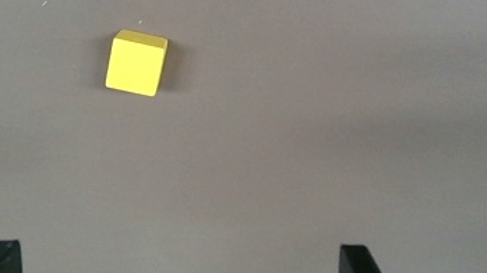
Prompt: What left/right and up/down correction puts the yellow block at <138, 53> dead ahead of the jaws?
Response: left by 2.5 inches and up by 1.1 inches

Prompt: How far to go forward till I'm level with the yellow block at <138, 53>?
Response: 14.0 inches

